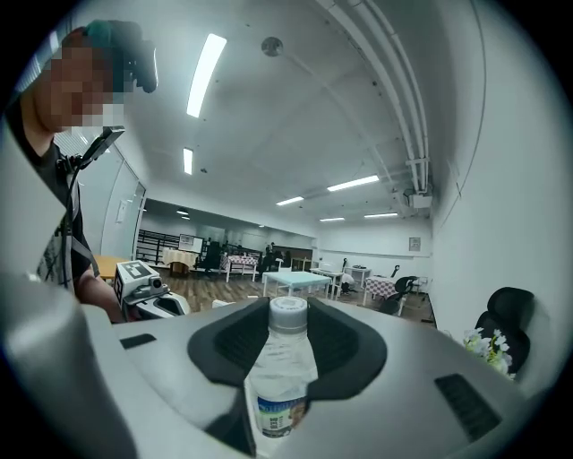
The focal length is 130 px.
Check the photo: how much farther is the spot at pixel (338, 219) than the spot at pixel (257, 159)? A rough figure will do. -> 2.2 m
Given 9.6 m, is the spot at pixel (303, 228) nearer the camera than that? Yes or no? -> Yes
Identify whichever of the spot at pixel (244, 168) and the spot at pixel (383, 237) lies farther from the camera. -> The spot at pixel (383, 237)
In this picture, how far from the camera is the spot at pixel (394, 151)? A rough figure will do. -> 2.3 m
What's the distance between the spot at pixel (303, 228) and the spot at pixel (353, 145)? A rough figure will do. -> 4.7 m
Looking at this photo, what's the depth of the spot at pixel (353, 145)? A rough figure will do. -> 2.6 m
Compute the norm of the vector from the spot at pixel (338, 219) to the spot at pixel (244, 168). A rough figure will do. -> 4.4 m
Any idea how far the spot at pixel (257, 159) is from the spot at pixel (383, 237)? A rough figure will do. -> 5.8 m
